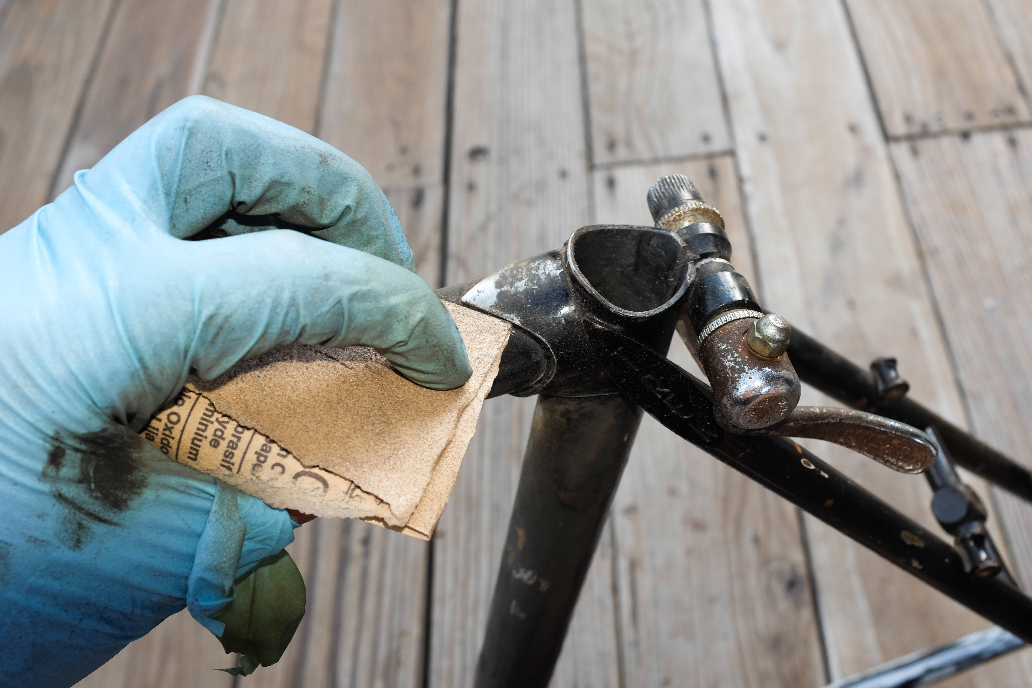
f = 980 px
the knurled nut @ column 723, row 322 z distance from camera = 26.4 centimeters
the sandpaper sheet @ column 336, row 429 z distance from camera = 25.9 centimeters
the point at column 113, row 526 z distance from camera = 24.8 centimeters
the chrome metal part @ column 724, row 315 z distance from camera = 26.6 centimeters
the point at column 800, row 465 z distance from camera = 29.0 centimeters
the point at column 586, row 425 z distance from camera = 28.9 centimeters
